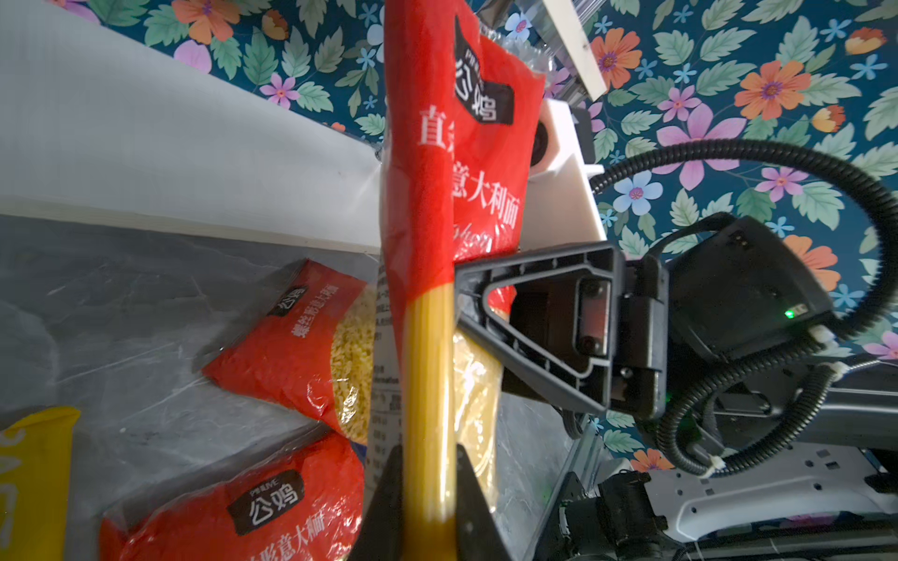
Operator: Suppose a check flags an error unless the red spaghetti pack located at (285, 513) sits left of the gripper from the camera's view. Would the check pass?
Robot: yes
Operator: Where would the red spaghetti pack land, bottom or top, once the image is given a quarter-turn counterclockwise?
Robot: bottom
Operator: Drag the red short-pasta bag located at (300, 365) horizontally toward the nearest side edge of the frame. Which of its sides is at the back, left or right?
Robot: right
